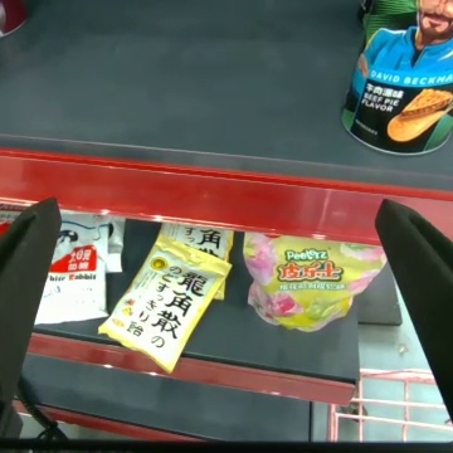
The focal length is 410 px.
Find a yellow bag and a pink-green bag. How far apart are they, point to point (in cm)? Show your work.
Yellow bag: at (166, 296), depth: about 66.0 cm
Pink-green bag: at (312, 272), depth: about 53.3 cm
Difference in the image plane: about 20.2 cm
Depth difference = 66.0 - 53.3 = 12.7 cm
Straight-line distance = sqrt(difference in the image plane^2 + depth difference^2) = sqrt(20.2^2 + 12.7^2) = 23.9 cm
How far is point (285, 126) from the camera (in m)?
0.269
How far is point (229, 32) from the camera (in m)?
0.347
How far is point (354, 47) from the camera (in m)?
0.322
